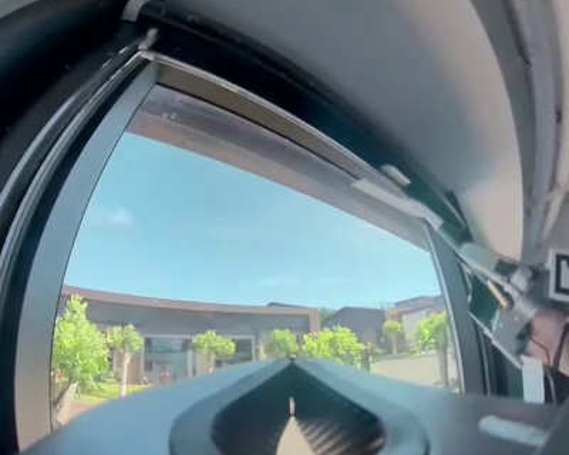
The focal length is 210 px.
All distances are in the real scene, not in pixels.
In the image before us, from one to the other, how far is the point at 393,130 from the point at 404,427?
1.622ft

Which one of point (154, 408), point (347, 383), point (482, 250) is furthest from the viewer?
point (482, 250)

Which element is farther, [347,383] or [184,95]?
[184,95]

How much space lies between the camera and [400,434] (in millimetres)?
39

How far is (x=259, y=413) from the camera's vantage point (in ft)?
0.223

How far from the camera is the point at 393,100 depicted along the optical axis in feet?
1.167

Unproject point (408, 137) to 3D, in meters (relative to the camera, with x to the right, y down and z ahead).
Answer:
(0.269, -0.204, 0.425)

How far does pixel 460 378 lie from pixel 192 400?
70.9 cm

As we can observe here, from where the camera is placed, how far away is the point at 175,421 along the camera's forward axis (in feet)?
0.145

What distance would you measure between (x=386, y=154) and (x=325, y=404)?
1.082ft

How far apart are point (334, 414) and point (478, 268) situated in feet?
0.945

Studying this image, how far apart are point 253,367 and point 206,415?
3.7 centimetres

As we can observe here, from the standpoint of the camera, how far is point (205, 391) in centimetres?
6.2

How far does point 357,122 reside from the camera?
0.269 m

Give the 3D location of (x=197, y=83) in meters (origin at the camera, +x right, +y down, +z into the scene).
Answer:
(-0.111, -0.190, 0.248)

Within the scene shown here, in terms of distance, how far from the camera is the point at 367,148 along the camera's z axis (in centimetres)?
29.0

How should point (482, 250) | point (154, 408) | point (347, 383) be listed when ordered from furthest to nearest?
point (482, 250), point (347, 383), point (154, 408)

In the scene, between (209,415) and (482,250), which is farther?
(482,250)

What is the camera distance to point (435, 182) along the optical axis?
0.548 metres

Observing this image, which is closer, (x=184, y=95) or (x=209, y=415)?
(x=209, y=415)

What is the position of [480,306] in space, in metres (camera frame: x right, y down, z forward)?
(0.287, 0.105, 0.235)

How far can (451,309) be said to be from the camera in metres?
0.478

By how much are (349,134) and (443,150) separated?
0.352 meters
